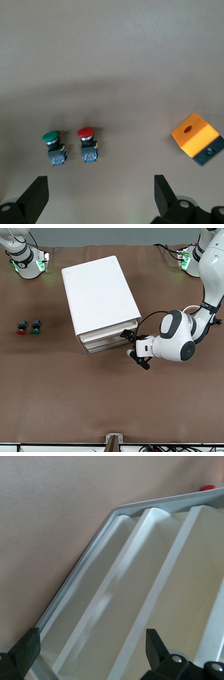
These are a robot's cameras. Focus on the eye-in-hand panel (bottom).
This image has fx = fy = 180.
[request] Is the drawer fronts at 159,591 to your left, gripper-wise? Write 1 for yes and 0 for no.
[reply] 0
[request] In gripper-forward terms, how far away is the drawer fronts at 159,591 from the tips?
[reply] 3.2cm.
